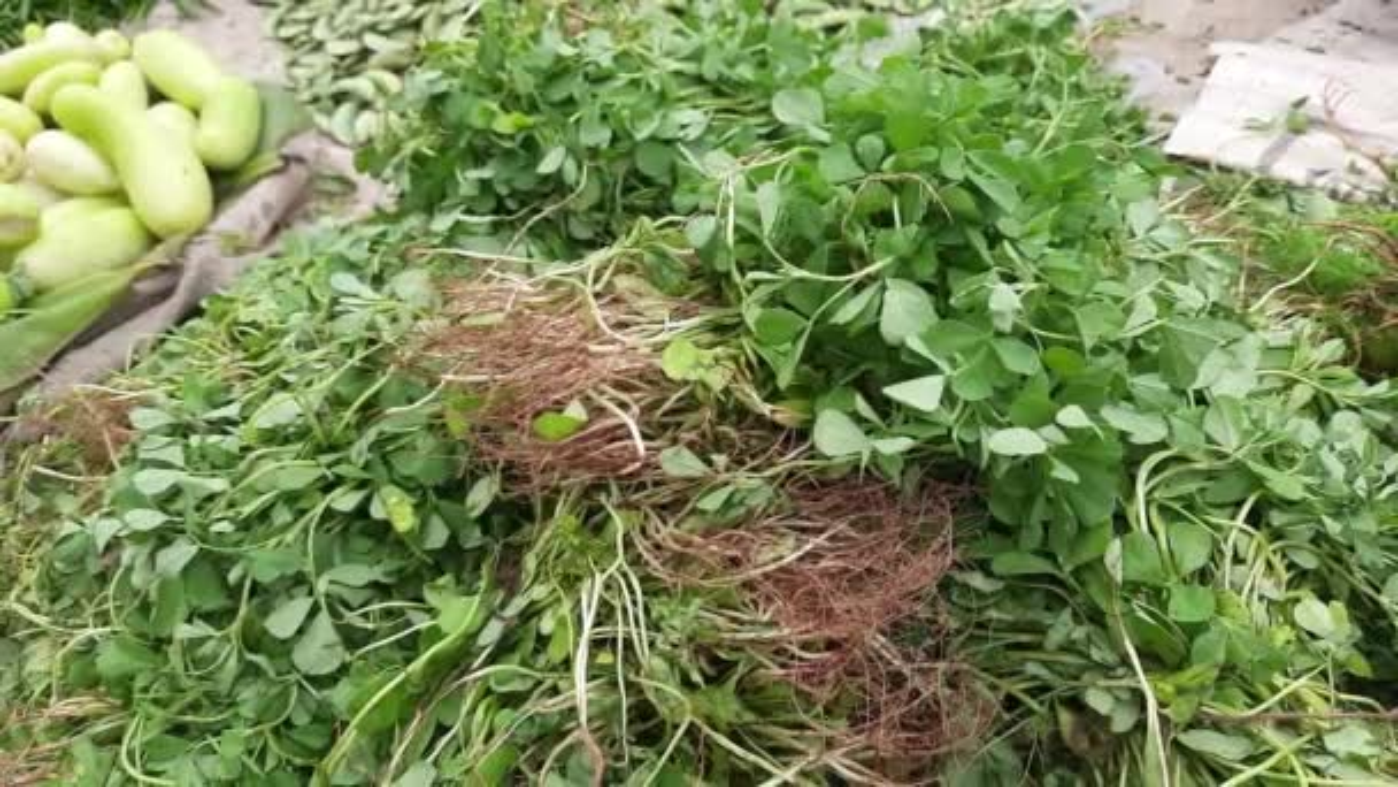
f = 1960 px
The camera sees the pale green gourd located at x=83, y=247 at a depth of 2.0 metres.
